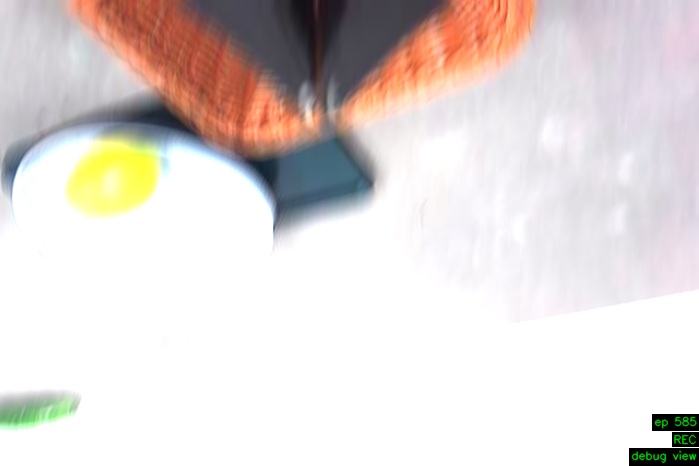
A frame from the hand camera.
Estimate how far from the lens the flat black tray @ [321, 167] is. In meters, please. About 0.531 metres from the camera.
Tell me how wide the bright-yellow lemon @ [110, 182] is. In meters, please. Around 0.069 metres across.
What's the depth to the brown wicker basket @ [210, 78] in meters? Depth: 0.394 metres.
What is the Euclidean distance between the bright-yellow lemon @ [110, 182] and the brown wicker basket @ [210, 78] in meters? About 0.135 metres apart.
